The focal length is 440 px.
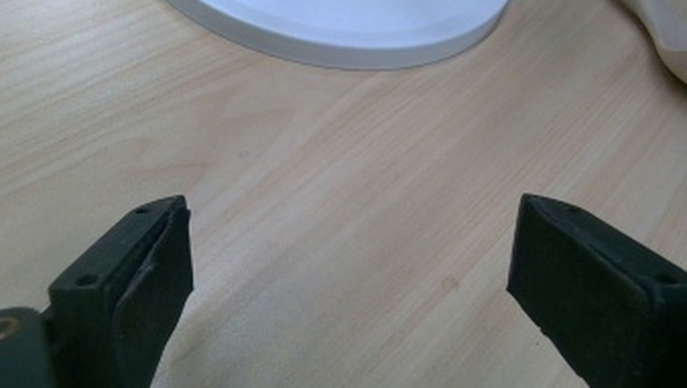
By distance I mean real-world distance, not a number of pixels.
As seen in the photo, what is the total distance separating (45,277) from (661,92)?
0.920 ft

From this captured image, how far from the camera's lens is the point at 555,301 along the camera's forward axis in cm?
8.6

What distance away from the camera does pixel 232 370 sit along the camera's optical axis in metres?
0.124

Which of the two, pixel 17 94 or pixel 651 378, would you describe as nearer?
pixel 651 378

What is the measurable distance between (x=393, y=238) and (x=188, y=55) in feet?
0.362

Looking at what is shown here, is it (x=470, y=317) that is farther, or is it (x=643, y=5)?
(x=643, y=5)

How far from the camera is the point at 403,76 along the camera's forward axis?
19.7 cm

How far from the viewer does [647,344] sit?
0.223 ft

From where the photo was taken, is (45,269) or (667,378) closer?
(667,378)

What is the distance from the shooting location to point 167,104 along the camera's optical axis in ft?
0.533

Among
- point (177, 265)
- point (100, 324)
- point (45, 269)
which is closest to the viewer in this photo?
point (100, 324)

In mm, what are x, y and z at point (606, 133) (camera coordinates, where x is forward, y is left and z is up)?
(209, -119, 28)

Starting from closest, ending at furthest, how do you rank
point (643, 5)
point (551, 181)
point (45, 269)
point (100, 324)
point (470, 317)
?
1. point (100, 324)
2. point (45, 269)
3. point (470, 317)
4. point (551, 181)
5. point (643, 5)

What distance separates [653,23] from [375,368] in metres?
0.242

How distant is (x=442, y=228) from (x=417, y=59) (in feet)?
0.266

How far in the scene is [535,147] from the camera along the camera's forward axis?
194mm

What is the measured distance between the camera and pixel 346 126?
17.6cm

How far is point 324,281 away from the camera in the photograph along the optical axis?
0.143 m

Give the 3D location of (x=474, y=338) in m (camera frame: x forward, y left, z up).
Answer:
(0.146, -0.042, -0.047)

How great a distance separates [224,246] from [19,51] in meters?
0.113

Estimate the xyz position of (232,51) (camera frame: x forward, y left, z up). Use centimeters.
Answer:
(18.2, 4.7, 6.0)

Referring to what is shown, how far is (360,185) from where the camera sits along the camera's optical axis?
164 millimetres

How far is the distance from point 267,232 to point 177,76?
0.248ft
